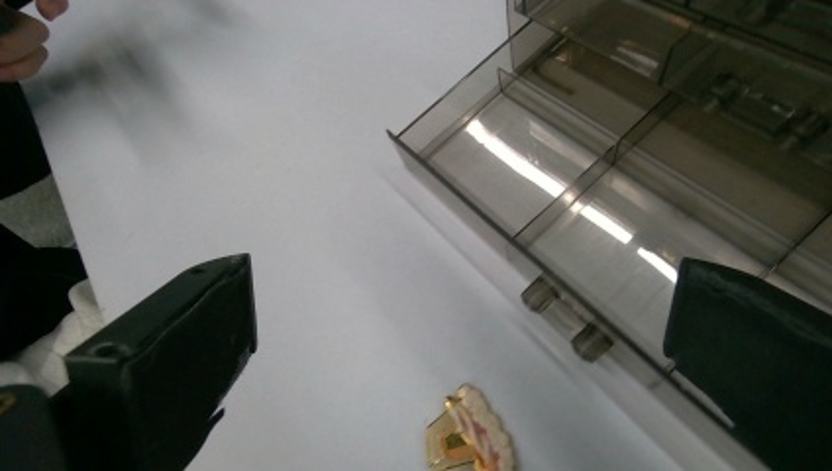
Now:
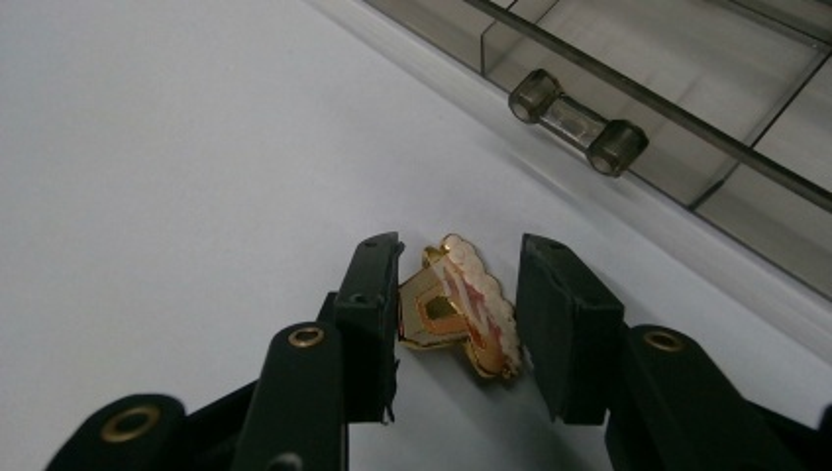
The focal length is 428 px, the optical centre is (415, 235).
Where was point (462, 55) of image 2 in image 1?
[494, 244]
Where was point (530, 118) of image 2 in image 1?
[534, 311]
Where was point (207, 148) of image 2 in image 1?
[315, 291]
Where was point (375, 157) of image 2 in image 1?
[429, 315]
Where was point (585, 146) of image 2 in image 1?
[570, 338]
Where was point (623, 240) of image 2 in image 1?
[598, 404]
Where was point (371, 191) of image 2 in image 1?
[424, 341]
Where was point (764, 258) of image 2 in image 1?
[701, 433]
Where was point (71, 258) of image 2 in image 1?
hidden
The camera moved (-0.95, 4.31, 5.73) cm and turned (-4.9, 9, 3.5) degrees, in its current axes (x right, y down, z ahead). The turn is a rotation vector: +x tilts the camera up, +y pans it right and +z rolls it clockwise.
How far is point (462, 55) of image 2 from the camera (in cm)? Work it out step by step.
Same point in image 1: (494, 244)
Lens distortion: small
Corrected for the turn = (494, 244) rotated by (4.9, -9, -3.5) degrees = (425, 205)
Parallax in y = 205 − 55 = 150 px
Pixels from centre = 205 − 235 = -30 px
Depth = (focal length × move down − pixels from centre × move ahead) ÷ parallax = (428 × 4.31 − (-30) × 5.73) ÷ 150 = (1844.68 − (-171.9)) ÷ 150 = 2016.58 ÷ 150 = 13.4 cm
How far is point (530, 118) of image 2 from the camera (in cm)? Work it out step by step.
Same point in image 1: (534, 311)
Lens distortion: small
Corrected for the turn = (534, 311) rotated by (4.9, -9, -3.5) degrees = (466, 267)
Parallax in y = 267 − 118 = 149 px
Pixels from centre = 267 − 235 = 32 px
Depth = (focal length × move down − pixels from centre × move ahead) ÷ parallax = (428 × 4.31 − 32 × 5.73) ÷ 149 = (1844.68 − 183.36) ÷ 149 = 1661.32 ÷ 149 = 11.1 cm
